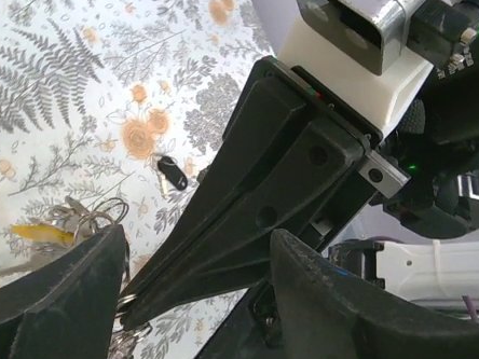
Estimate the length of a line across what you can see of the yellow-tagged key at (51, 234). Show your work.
True size ≈ 5.6 cm
Edge pixels: (11, 227), (74, 238)
Size in the image = √((74 − 11)² + (238 − 227)²) = 64 px
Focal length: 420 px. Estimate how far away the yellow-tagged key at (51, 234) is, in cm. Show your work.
Depth = focal length × true size ÷ size in the image = 420 × 5.6 ÷ 64 = 36.8 cm
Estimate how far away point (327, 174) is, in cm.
16.1
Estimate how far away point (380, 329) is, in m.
0.06
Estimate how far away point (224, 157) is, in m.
0.18
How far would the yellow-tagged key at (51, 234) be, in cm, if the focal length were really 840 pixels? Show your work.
Depth = focal length × true size ÷ size in the image = 840 × 5.6 ÷ 64 = 73.5 cm
